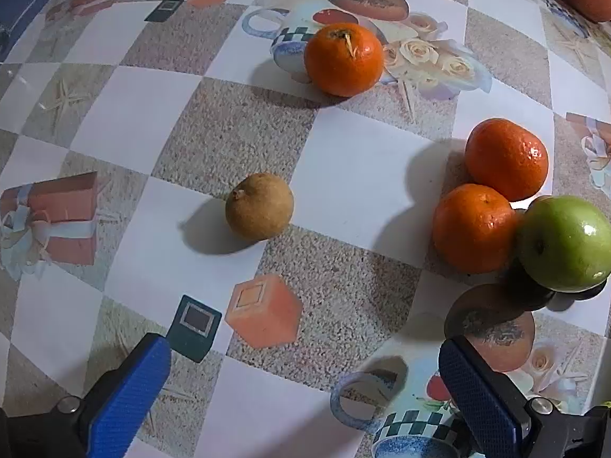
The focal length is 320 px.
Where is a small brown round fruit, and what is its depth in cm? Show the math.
Position in the image: (259, 205)
Endpoints: (225, 207), (294, 207)
Size in pixels = 294 − 225 = 69 px
Real size ≈ 2.6 cm
Depth = focal length × real size / size in pixels = 320 × 2.6 / 69 = 12.1 cm
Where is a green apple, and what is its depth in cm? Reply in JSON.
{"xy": [567, 242], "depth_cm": 7.9}
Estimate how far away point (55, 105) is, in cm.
15.5
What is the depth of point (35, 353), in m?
0.127
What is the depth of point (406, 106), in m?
0.146
